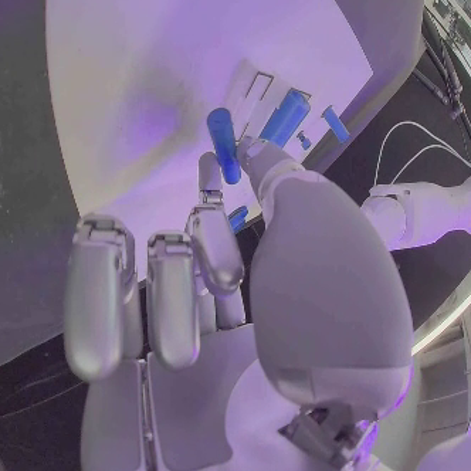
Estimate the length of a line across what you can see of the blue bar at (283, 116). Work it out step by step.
True size: about 2.3 cm
Edges: (274, 110), (297, 127)
Size in pixels = sqrt((297 - 274)^2 + (127 - 110)^2) = 29 px
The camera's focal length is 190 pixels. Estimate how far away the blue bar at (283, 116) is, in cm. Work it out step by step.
Distance from the camera = focal length * true size / size in pixels = 190 * 2.3 / 29 = 15.1 cm
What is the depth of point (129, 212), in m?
0.151
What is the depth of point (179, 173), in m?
0.161
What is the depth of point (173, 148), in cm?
13.4
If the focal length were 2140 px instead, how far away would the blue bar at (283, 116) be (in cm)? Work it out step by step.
Distance from the camera = focal length * true size / size in pixels = 2140 * 2.3 / 29 = 169.7 cm
